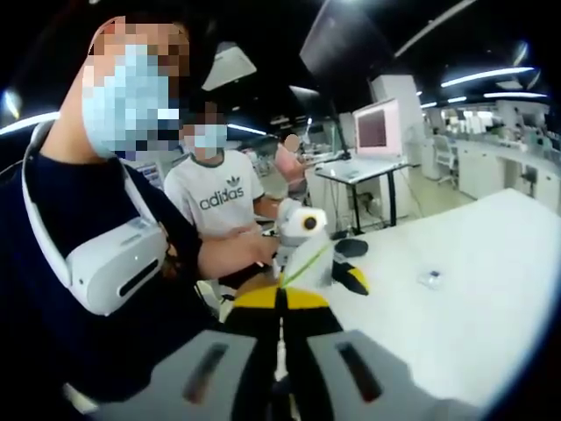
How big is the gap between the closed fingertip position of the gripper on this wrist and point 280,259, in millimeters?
194

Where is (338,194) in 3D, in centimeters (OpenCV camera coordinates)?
(60.9, -14.1, 182.1)

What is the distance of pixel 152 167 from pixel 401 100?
21.874 feet

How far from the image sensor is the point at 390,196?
2.494 feet

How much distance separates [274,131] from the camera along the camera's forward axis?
5.166m

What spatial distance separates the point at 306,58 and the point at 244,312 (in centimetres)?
109.9

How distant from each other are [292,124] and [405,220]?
436.3cm

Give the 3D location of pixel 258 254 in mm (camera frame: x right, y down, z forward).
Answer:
(-47, 103, 395)

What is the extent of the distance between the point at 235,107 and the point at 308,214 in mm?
4883

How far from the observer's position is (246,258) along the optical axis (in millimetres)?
406

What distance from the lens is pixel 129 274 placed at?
0.461 ft

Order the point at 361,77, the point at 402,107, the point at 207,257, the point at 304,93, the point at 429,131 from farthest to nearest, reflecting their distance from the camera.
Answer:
the point at 402,107, the point at 429,131, the point at 304,93, the point at 361,77, the point at 207,257

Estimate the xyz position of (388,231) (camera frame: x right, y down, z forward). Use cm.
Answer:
(33.8, 7.2, 49.5)

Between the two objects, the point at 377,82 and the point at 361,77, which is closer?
the point at 361,77

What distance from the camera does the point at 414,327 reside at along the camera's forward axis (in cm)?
19.1

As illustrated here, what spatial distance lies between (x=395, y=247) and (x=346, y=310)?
23.4 cm

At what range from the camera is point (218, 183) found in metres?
0.608

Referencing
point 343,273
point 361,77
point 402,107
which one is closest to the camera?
point 343,273

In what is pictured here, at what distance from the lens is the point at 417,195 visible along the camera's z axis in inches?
87.68

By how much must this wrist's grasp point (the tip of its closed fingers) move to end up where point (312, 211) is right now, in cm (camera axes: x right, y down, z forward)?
(4.1, -4.9, 16.0)

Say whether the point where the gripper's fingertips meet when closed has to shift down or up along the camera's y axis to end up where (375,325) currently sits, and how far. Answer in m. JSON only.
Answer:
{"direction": "down", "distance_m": 0.145}

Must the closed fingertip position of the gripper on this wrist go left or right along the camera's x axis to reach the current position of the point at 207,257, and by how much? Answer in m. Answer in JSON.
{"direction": "left", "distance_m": 0.183}

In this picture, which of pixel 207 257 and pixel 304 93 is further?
pixel 304 93

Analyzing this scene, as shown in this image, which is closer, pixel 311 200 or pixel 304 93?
pixel 304 93

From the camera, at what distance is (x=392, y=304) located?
260 millimetres

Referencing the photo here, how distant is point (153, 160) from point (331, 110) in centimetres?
487.7

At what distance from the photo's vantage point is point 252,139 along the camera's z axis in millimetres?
5096
